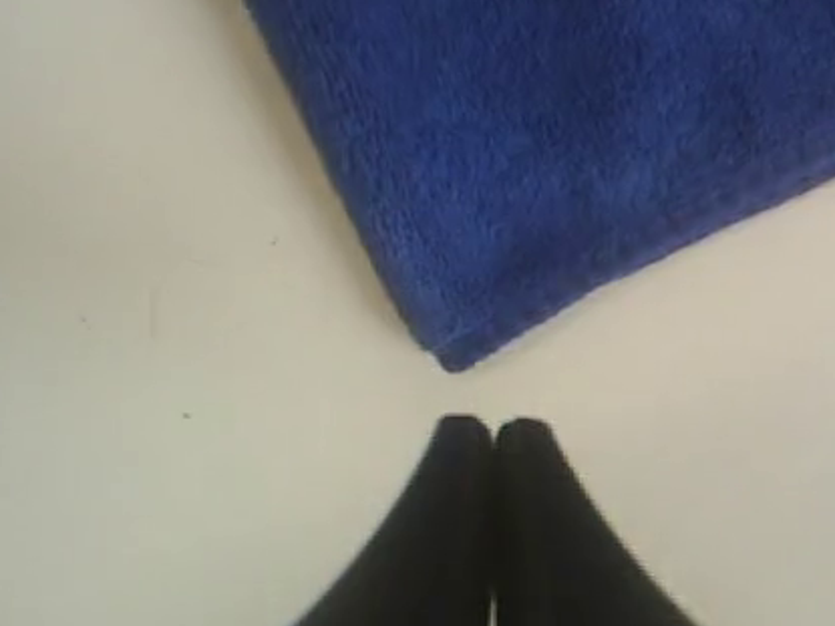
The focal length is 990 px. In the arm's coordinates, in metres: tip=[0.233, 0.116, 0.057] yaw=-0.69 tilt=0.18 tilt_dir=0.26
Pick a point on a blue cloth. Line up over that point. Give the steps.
Blue cloth: at (580, 27)
Where the gripper would land: (452, 354)
Offset right in the picture ≈ 0.020 m
Offset up in the picture ≈ 0.054 m
Picture right, in the arm's axes = (cos(yaw), sin(yaw)) = (cos(-0.69), sin(-0.69)) = (0.771, -0.637)
Picture up, in the arm's axes = (-sin(yaw), cos(yaw)) = (0.637, 0.771)
Move = offset right · picture right + offset up · picture up = 0.020 · (0.771, -0.637) + 0.054 · (0.637, 0.771) = (0.050, 0.029) m
Target = tip + move = (0.233, 0.116) + (0.050, 0.029) = (0.283, 0.145) m
Distance to move = √(0.050² + 0.029²) = 0.058 m
Lined up to begin with (within 0.02 m)? 0.058 ≥ 0.02, so no
